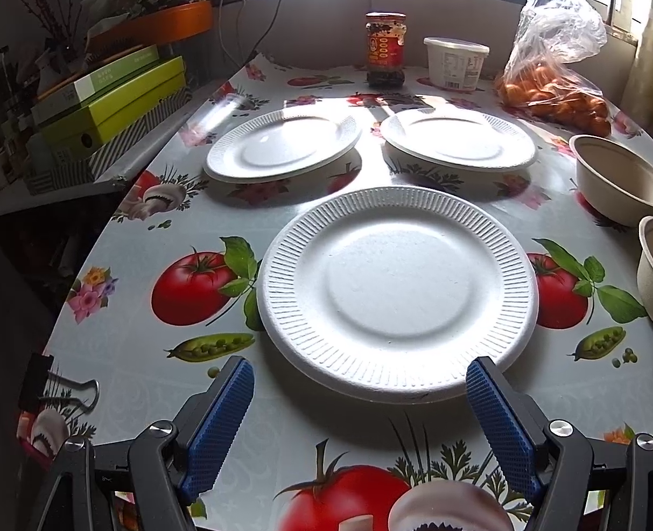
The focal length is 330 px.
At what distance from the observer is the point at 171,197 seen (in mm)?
308

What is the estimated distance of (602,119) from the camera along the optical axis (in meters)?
0.35

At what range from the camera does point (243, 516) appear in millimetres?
116

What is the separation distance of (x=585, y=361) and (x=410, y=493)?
128 millimetres

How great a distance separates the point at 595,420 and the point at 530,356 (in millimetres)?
57

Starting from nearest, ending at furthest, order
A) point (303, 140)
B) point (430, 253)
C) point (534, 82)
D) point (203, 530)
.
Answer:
1. point (203, 530)
2. point (430, 253)
3. point (303, 140)
4. point (534, 82)

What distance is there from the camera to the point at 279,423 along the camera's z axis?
0.15 metres

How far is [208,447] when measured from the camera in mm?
74

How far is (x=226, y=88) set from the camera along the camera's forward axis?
1.538 ft

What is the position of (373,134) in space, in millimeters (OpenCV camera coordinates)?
(52, -151, 357)

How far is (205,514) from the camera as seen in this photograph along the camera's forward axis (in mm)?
116

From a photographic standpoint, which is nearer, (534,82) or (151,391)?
(151,391)

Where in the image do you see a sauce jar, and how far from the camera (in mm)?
[384, 50], 448 mm

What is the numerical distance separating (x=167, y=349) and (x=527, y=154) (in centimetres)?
36.0

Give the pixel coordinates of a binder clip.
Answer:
[36,381]

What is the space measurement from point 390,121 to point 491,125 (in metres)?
0.13

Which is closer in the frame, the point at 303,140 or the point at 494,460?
the point at 494,460

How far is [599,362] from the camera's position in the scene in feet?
0.47

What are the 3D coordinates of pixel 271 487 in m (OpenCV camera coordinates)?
(-0.028, 0.101, 0.127)

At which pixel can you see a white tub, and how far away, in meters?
(454, 63), 0.450 meters
